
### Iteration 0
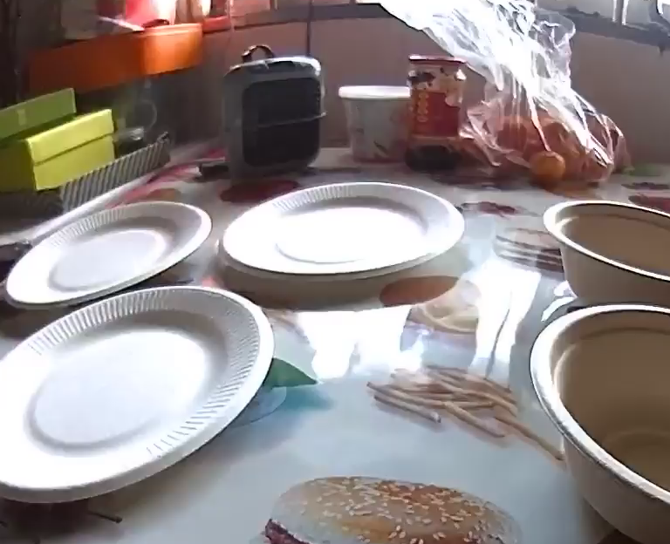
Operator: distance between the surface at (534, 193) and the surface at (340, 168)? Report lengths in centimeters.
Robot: 22.4

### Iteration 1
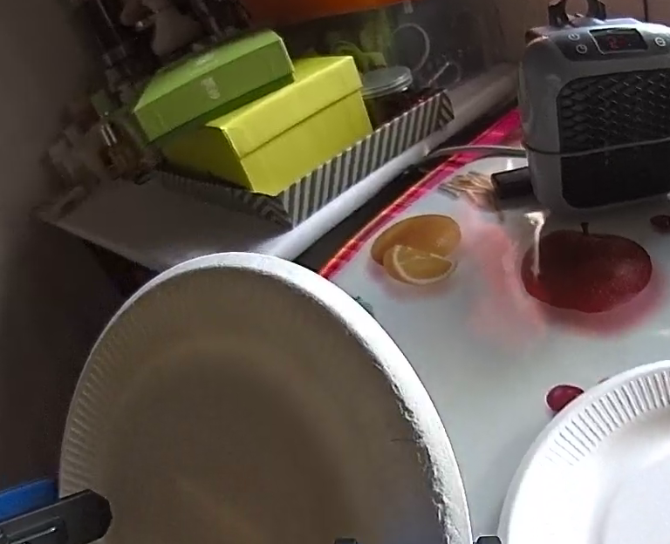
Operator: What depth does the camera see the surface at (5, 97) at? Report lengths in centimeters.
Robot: 83.6
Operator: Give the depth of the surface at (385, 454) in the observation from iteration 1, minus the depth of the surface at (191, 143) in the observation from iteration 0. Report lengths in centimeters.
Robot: -79.0
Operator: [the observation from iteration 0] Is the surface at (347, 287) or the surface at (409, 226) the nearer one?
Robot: surface at (347, 287)
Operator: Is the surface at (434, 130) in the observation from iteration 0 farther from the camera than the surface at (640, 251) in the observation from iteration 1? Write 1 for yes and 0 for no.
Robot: 1
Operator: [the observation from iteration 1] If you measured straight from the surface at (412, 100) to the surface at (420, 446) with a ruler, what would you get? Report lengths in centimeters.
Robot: 49.2
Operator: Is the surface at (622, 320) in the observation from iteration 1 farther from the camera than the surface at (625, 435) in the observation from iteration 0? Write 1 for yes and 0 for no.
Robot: 1
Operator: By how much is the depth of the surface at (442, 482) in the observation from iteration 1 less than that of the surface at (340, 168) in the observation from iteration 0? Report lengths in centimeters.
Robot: 52.2
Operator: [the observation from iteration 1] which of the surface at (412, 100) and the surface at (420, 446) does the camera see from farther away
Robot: surface at (412, 100)
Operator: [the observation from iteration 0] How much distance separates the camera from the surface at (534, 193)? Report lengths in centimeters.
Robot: 52.2
